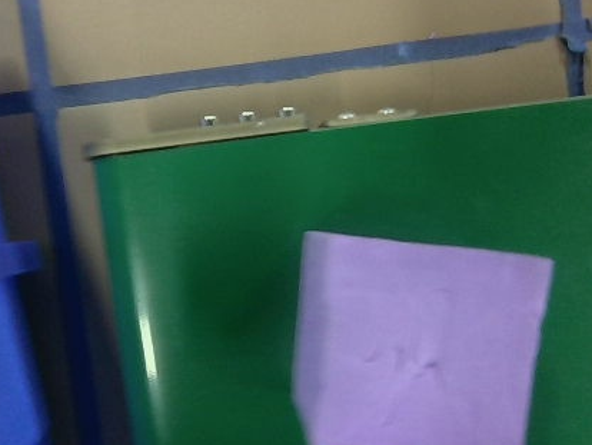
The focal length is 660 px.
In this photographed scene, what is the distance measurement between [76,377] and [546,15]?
28.1 cm

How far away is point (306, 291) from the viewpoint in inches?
9.96

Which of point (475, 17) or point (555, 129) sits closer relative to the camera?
point (555, 129)

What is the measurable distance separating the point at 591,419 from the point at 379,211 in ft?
0.383

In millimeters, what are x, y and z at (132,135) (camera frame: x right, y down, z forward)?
(-78, -42, 313)

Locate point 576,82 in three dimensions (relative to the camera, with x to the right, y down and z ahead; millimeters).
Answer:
(131, -66, 323)

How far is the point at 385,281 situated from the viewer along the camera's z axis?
24.7 centimetres

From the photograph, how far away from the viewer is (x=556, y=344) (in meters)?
0.265

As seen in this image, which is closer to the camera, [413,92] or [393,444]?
[393,444]

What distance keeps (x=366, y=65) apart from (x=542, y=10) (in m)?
0.085

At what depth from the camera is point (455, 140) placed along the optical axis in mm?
258

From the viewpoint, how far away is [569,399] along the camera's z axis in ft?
0.872

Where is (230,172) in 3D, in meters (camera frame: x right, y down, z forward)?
(-0.025, -0.019, 0.253)

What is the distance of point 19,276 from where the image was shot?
310 mm

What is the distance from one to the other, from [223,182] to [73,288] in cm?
11.0

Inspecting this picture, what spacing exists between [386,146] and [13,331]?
6.89 inches

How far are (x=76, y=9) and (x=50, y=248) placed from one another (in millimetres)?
114

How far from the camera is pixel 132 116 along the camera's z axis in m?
0.312

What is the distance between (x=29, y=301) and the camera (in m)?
0.310

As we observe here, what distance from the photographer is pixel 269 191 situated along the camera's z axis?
25.4 cm
